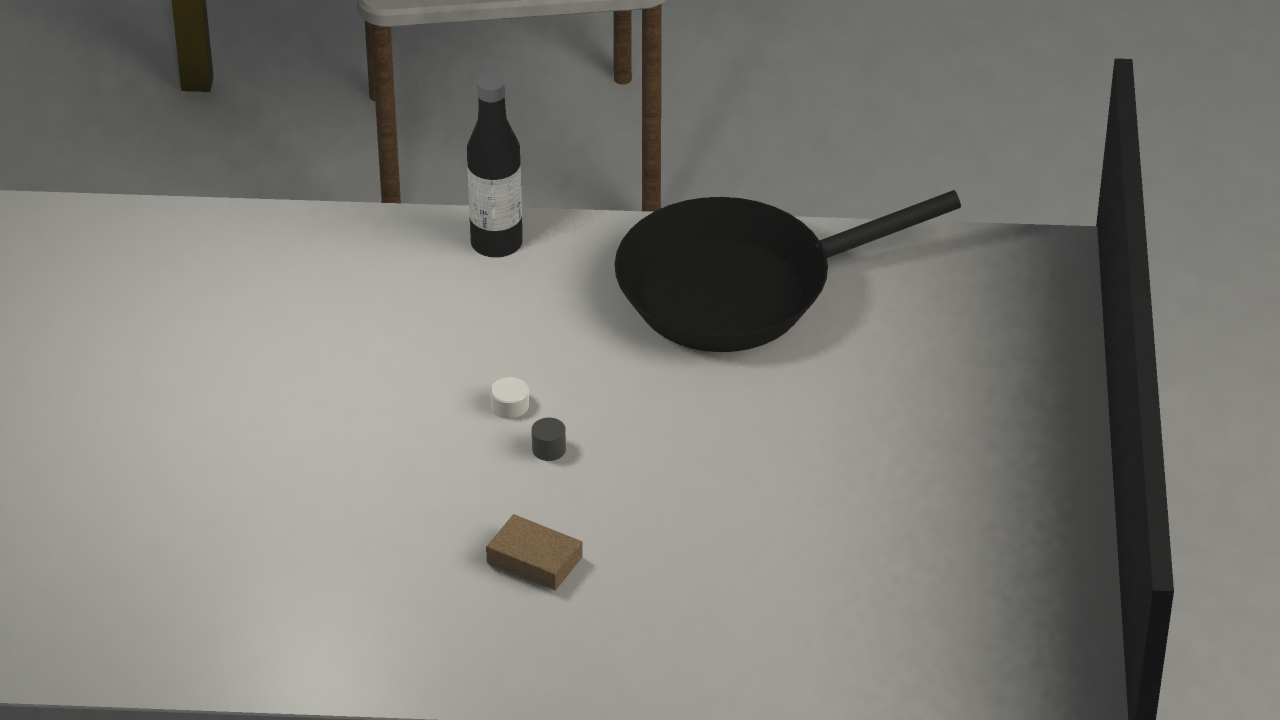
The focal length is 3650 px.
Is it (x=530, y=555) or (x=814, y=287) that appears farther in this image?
(x=814, y=287)

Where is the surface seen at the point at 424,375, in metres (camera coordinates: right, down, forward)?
(-0.238, 0.017, 4.034)

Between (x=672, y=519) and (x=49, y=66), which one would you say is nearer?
(x=672, y=519)

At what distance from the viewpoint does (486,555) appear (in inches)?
150.08

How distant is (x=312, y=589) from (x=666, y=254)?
0.65 m

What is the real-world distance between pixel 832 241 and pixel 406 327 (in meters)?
0.49

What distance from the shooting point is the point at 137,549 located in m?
3.83

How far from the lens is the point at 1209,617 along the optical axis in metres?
4.83

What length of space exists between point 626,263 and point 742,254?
0.468 ft

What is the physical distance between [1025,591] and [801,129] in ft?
6.23

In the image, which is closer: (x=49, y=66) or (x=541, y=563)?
(x=541, y=563)

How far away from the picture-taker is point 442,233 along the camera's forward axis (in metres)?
4.21

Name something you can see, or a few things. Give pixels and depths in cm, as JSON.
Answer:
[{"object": "cylinder", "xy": [509, 397], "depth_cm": 397.0}, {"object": "pan", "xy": [737, 267], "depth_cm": 416.2}]

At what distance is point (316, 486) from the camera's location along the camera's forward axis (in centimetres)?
390.4

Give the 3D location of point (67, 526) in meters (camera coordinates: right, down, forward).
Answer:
(-0.605, 0.176, 3.860)

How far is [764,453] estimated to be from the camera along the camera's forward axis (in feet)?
12.93

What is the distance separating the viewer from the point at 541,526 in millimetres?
3824

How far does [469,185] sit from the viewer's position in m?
4.13
